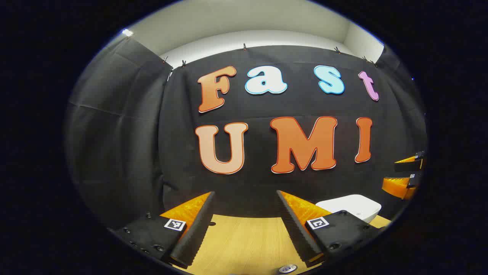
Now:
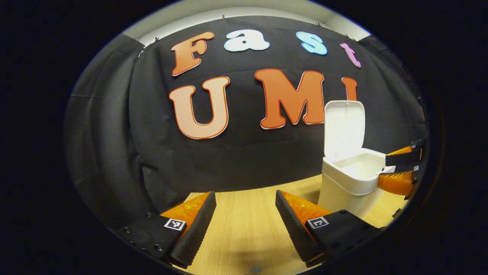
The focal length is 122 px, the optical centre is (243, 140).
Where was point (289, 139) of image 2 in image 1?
[297, 181]
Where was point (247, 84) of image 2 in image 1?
[263, 132]
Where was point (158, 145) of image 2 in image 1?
[181, 170]
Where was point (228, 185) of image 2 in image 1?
[237, 212]
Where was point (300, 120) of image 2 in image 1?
[308, 167]
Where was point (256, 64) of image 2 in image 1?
[273, 110]
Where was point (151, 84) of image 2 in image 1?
[179, 116]
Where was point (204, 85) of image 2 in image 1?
[226, 128]
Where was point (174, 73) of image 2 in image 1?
[200, 110]
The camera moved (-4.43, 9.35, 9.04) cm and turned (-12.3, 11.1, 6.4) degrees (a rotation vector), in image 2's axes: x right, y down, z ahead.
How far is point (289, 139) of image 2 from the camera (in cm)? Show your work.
Match in image 1: (297, 181)
Lens distortion: too large to triangulate
Depth ~ 52.7 cm
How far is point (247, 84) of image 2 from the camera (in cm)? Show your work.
Match in image 1: (263, 132)
Lens distortion: too large to triangulate
Depth ~ 47.4 cm
